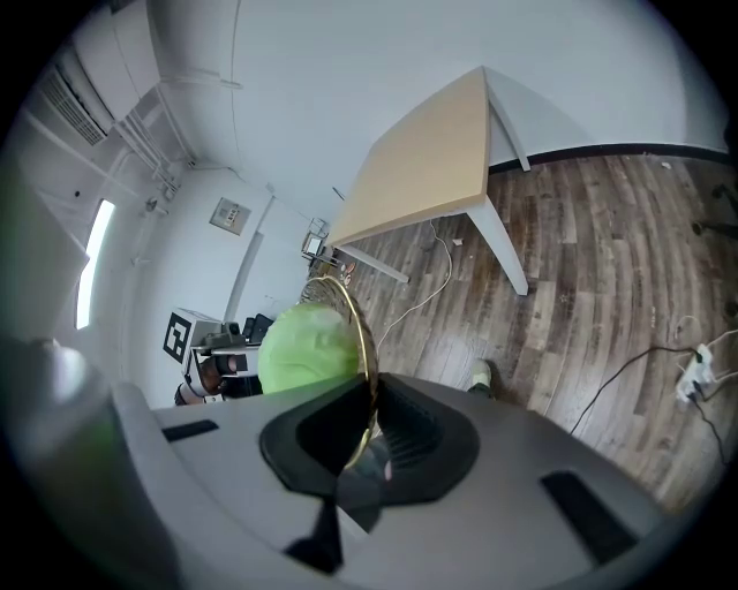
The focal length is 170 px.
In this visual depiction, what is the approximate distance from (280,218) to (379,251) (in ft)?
6.09

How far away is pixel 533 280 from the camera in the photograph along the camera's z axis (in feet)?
2.32

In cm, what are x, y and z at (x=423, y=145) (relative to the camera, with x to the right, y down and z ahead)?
(19.9, -56.0, 53.1)

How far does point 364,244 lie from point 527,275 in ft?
6.23

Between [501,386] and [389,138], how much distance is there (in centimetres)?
156.1

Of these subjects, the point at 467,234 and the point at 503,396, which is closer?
the point at 503,396

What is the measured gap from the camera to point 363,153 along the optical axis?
1324mm

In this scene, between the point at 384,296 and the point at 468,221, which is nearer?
the point at 468,221

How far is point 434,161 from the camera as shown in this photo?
45.1 centimetres

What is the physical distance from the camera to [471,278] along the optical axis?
3.317 feet

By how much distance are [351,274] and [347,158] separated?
1388mm

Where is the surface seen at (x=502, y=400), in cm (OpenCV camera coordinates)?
(64.2, 53.1, 65.3)

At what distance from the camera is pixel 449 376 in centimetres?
92.0

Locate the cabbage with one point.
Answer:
[306, 345]

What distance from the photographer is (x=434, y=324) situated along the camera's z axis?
44.22 inches

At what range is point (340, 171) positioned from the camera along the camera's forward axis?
5.331ft

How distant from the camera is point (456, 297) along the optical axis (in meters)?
1.05

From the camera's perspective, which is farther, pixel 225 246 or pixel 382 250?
pixel 225 246
